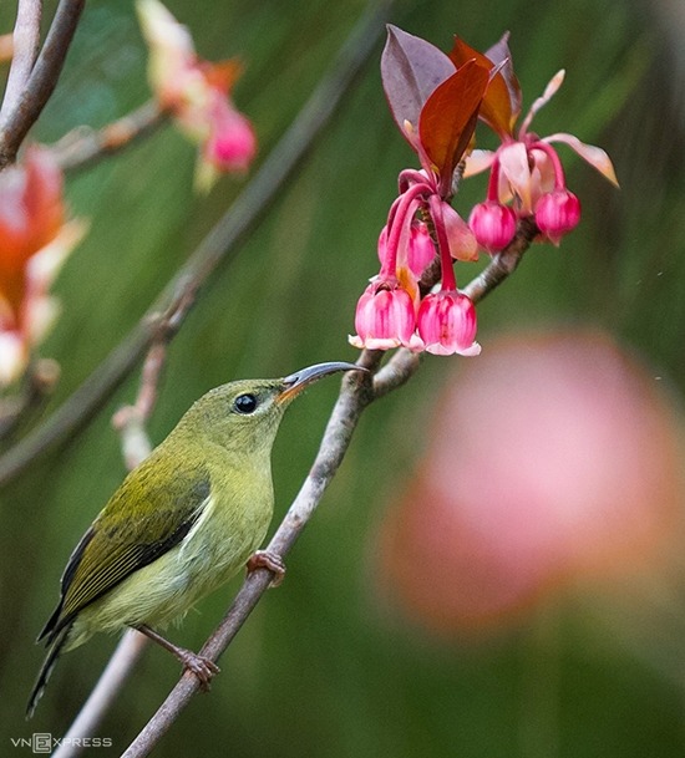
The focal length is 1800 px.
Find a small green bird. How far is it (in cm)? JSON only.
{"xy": [178, 522], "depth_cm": 35.9}
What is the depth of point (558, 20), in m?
0.331
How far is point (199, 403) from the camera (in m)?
0.375
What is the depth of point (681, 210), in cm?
31.7
